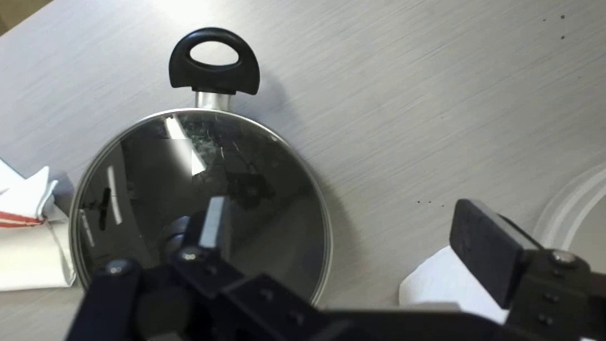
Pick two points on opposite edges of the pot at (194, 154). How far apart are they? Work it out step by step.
Actual size ≈ 19.3 cm
Opposite edges: (97, 154), (308, 169)
Size in the image = √((308 - 97)² + (169 - 154)²) = 212 px
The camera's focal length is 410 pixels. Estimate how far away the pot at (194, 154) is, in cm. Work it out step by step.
Depth = focal length × actual size / size in the image = 410 × 19.3 / 212 = 37.3 cm
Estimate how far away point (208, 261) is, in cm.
11.2
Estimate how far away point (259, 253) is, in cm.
37.5
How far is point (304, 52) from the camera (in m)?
0.451
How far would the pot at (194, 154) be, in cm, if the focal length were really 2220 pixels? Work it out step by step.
Depth = focal length × actual size / size in the image = 2220 × 19.3 / 212 = 202.1 cm
